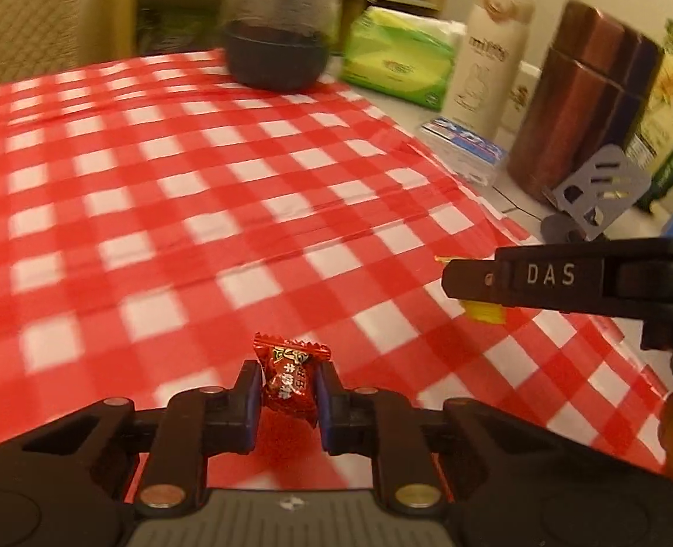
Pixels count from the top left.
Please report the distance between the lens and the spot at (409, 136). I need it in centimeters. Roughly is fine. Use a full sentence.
Relative to the camera, the spot at (409, 136) sits at a depth of 39 centimeters.

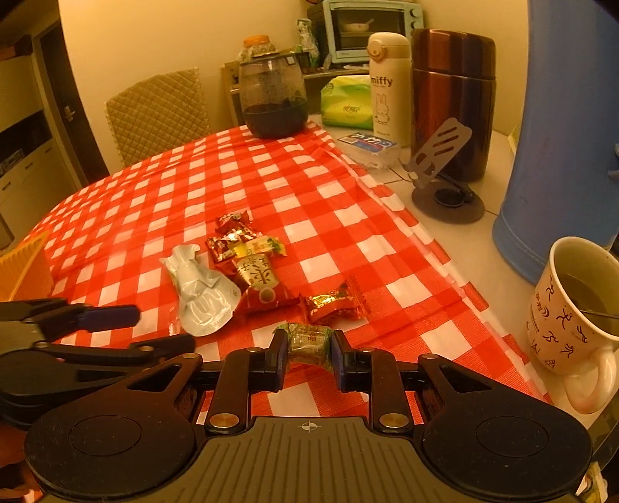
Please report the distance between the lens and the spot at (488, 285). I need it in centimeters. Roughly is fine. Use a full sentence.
Relative to the camera, the spot at (488, 285) sits at a depth of 21 centimeters.

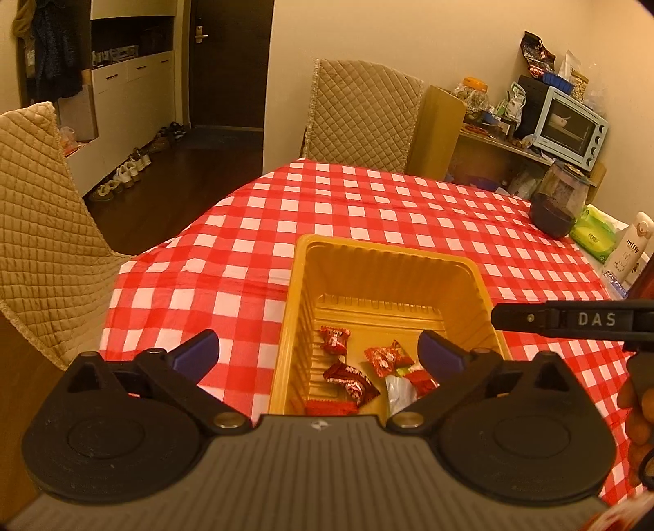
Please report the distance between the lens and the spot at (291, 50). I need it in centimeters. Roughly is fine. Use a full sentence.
Relative to the camera, the spot at (291, 50) sits at a depth of 112 centimeters.

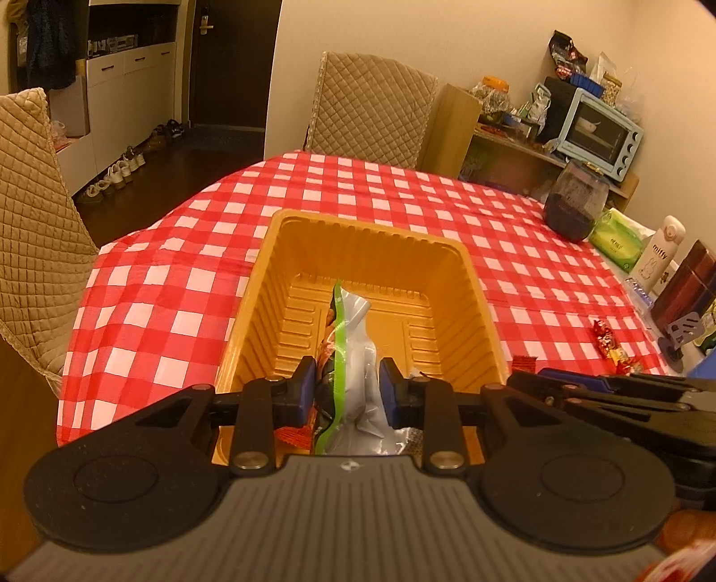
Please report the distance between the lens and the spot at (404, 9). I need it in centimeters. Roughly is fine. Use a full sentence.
Relative to the camera, the spot at (404, 9) sits at a depth of 101 centimeters.

